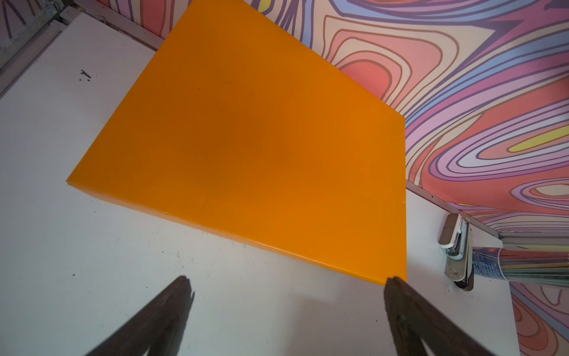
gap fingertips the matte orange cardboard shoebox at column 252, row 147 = 13.5 cm
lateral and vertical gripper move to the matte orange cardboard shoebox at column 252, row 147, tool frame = left 3.3 cm, then up 2.0 cm
